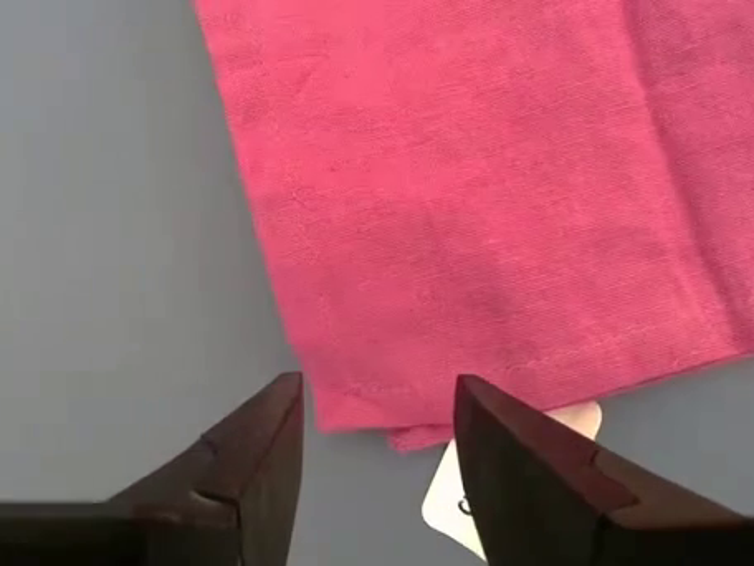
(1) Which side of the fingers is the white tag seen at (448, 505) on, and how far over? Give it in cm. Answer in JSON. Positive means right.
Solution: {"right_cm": 2.2}
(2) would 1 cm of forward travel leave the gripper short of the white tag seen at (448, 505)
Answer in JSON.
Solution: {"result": true}
